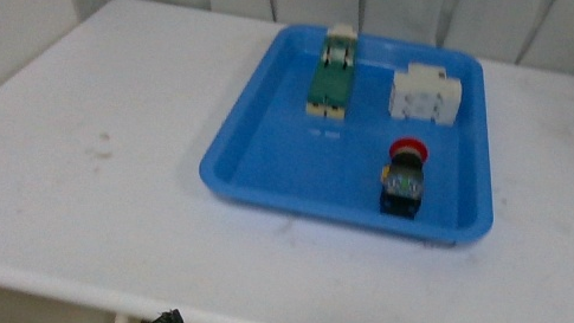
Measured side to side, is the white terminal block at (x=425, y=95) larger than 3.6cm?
Yes.
